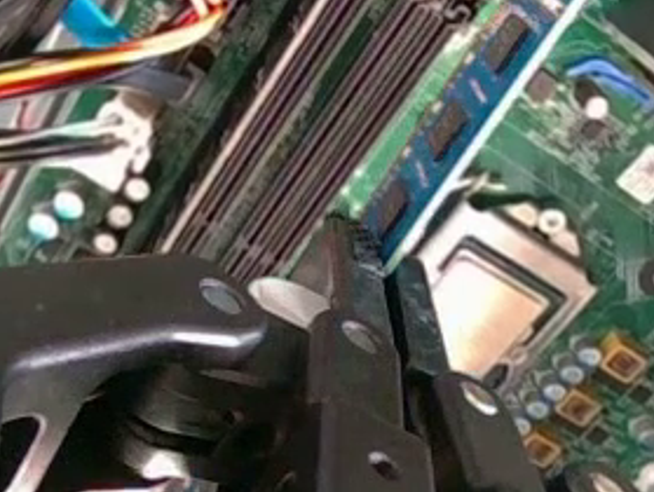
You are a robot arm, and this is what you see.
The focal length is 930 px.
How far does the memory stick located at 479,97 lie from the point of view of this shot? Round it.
about 17 cm

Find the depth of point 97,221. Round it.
about 24 cm

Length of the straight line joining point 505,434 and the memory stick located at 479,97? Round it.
about 7 cm

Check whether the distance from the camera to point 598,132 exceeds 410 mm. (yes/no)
no

